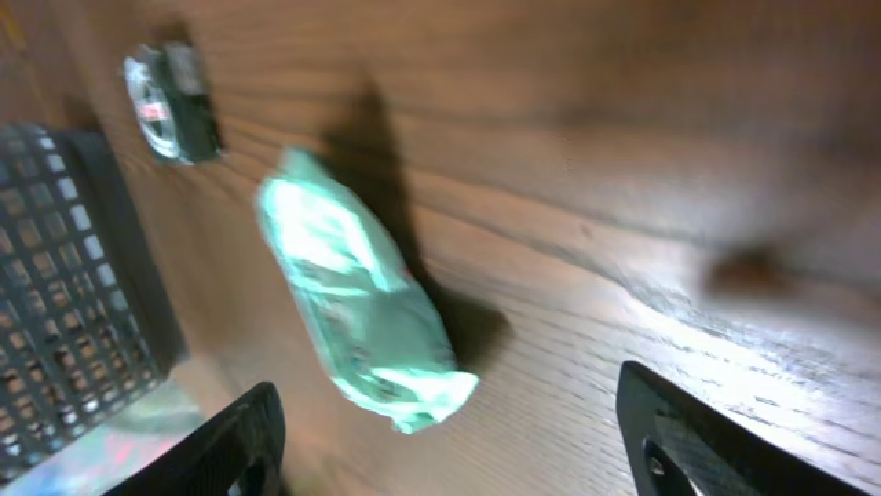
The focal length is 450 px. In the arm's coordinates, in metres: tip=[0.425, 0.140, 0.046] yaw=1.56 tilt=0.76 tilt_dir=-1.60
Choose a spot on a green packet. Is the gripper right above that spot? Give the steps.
Green packet: pixel (372, 318)
Spot straight below the gripper: (565, 309)
Gap right in the picture: about -0.059 m
Gap up in the picture: about -0.017 m
Picture right, in the arm's axes = (cos(yaw), sin(yaw)) = (cos(1.56), sin(1.56)) = (0.011, 1.000)
Picture up, in the arm's axes = (-sin(yaw), cos(yaw)) = (-1.000, 0.011)
Move = gap right * picture right + gap up * picture up = -0.059 * (0.011, 1.000) + (-0.017) * (-1.000, 0.011) = (0.016, -0.059) m
Goal = tip + move = (0.425, 0.140) + (0.016, -0.059) = (0.441, 0.081) m
Length of the move = sqrt(0.016^2 + (-0.059)^2) = 0.061 m
Lined up (within 0.02 m)? 0.061 >= 0.02, so no
